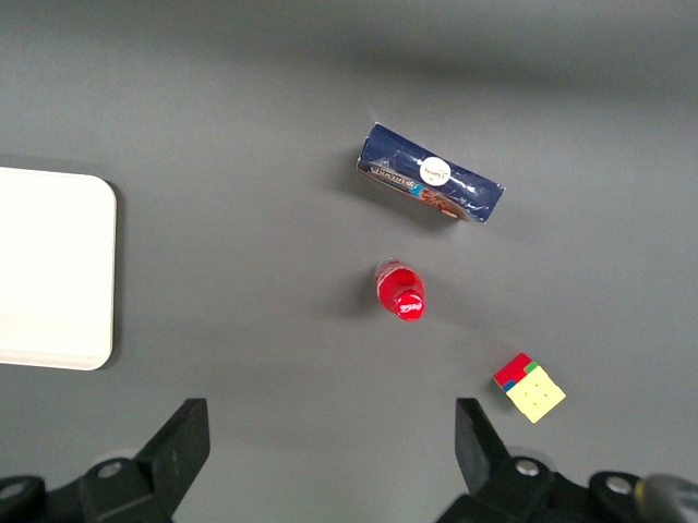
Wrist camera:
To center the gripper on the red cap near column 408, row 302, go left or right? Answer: Right.
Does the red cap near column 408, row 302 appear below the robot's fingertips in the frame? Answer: No.
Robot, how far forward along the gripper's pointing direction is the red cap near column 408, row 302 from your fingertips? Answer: 9.3 inches in the pointing direction.
